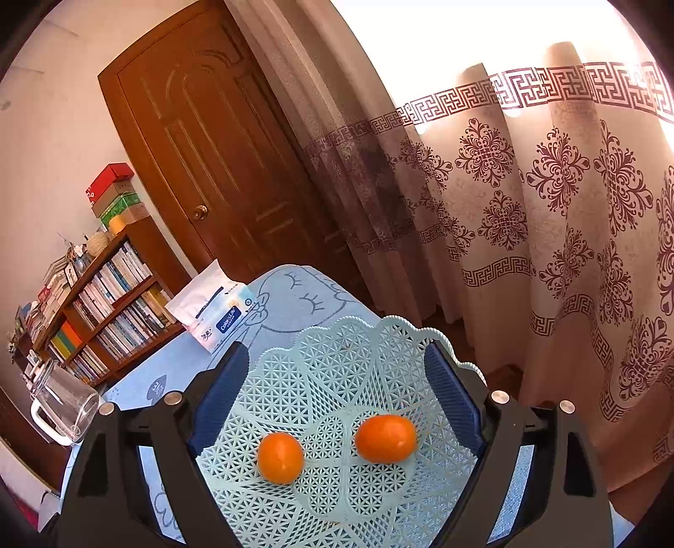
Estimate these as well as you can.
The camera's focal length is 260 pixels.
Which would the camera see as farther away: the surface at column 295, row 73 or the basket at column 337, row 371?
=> That would be the surface at column 295, row 73.
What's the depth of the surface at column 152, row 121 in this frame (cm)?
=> 88.4 cm from the camera.
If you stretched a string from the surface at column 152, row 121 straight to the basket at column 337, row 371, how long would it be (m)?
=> Approximately 1.422 m.
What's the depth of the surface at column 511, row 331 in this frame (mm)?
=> 625 mm from the camera.
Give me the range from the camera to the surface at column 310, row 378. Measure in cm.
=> Roughly 22.6 cm.
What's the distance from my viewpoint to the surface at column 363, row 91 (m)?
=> Roughly 0.619 m from the viewpoint.
